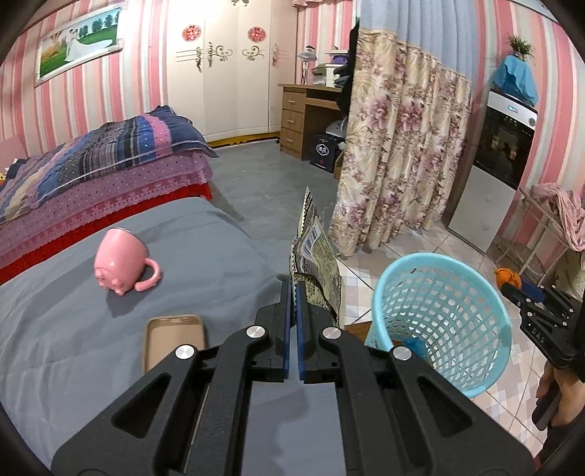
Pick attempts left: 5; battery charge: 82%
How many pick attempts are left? 5 attempts
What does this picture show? A black gripper reaches over a grey surface holding a pink mug and a tan case, with a light blue basket to the right and a bed and wardrobe in the background.
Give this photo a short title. Robot gripper in a bedroom
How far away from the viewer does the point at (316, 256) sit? approximately 14.5 cm
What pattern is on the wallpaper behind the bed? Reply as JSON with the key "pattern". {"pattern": "vertical stripes"}
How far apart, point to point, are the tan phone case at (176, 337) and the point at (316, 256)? approximately 19.1 cm
